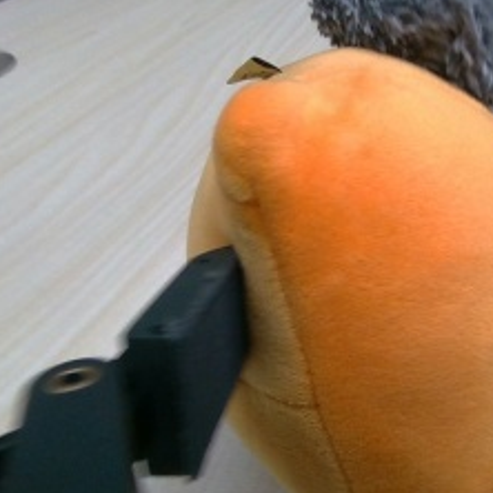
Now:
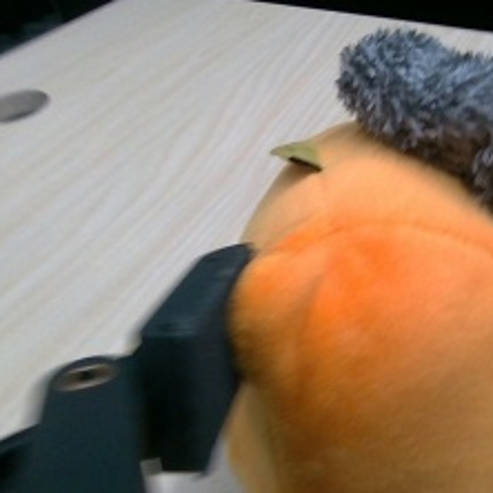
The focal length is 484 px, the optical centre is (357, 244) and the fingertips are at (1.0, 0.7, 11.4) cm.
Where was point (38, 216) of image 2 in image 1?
out of view
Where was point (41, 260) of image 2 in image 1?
out of view
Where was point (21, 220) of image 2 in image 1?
out of view
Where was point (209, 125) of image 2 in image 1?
[188, 96]
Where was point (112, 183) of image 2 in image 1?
[79, 153]
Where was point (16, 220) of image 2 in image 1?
out of view
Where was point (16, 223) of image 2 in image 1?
out of view
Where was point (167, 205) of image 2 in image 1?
[138, 179]
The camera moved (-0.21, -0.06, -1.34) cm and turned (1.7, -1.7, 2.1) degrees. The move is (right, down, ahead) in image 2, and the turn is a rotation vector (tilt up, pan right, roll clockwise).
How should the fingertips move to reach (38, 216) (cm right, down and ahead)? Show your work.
Match in image 1: out of view, so can't triangulate
Estimated depth ≈ 27.3 cm
Right of the camera ≈ -18.2 cm
Down from the camera ≈ -1.6 cm
Offset = (right, down, depth) − fingertips = (-18.2, -1.6, 27.3) − (1.0, 0.7, 11.4) = (-19.2, -2.3, 15.9) cm
If I closed now, would that point be between the fingertips? no
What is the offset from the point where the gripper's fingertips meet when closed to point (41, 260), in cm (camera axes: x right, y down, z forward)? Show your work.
Match in image 1: out of view, so can't triangulate
Estimated depth ≈ 25.0 cm
Right of the camera ≈ -16.5 cm
Down from the camera ≈ 0.8 cm
Offset = (right, down, depth) − fingertips = (-16.5, 0.8, 25.0) − (1.0, 0.7, 11.4) = (-17.5, 0.1, 13.6) cm
If I closed now, would that point be between the fingertips? no
